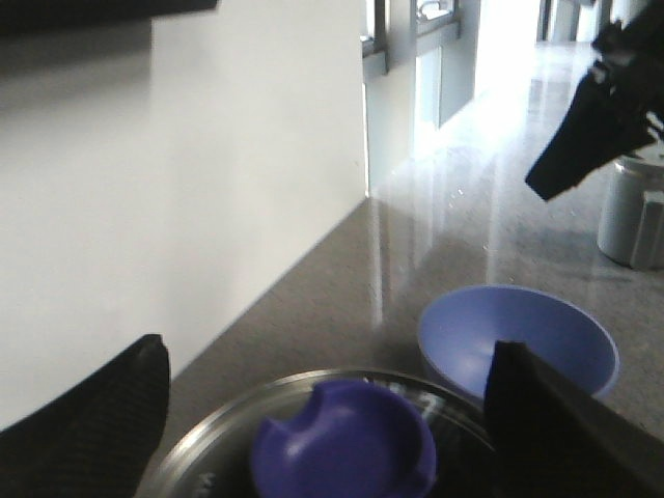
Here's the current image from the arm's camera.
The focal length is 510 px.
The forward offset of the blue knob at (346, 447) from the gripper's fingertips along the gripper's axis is 4 cm.
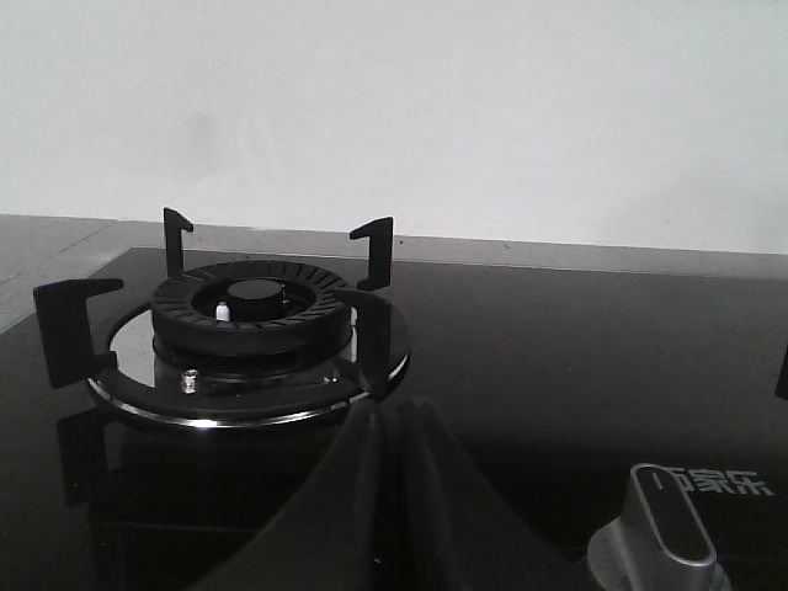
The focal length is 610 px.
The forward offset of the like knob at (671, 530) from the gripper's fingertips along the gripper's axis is 4 cm.
